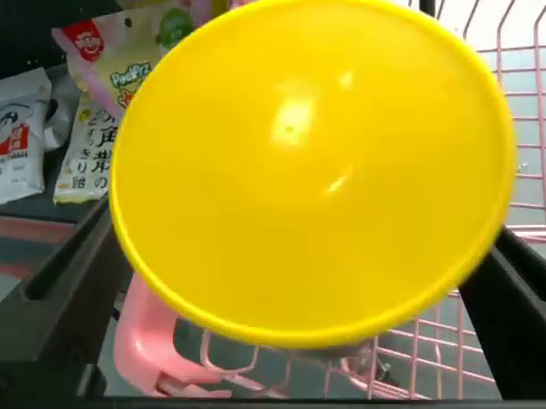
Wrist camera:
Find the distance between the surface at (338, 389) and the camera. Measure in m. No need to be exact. Looks like 0.75 metres.
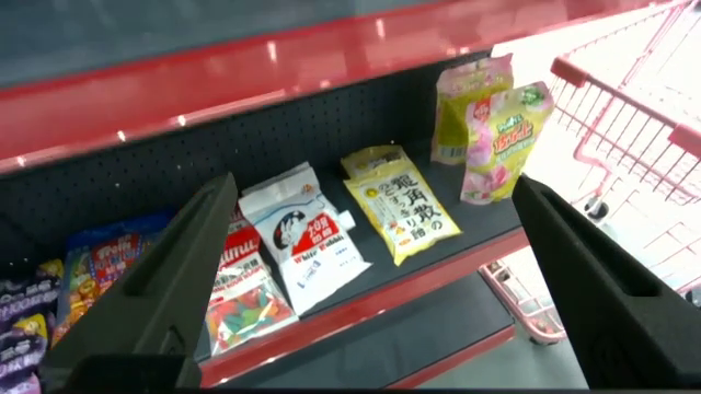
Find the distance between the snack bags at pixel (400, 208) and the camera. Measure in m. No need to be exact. Looks like 0.62 metres.
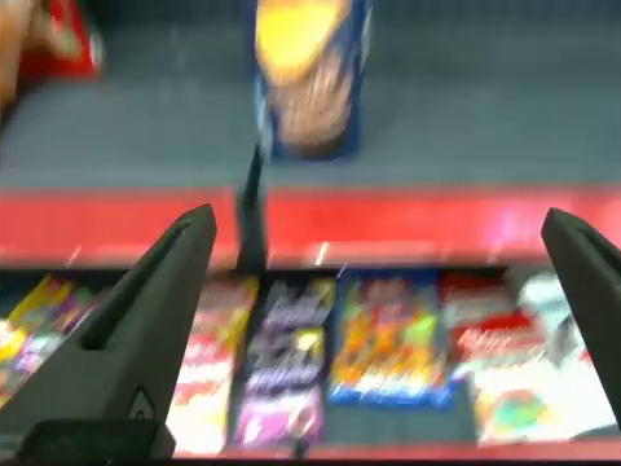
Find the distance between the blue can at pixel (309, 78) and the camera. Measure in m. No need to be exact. Looks like 0.22 metres.
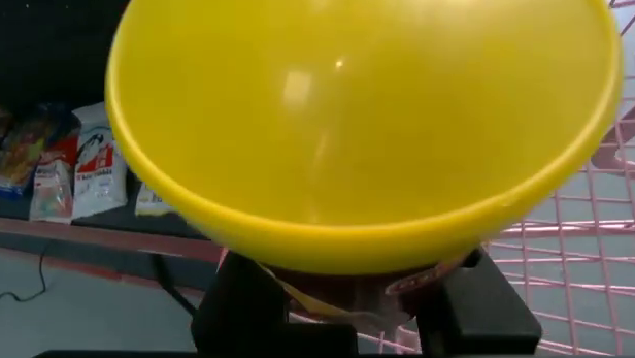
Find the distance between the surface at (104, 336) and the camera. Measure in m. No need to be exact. Looks like 1.07 metres.
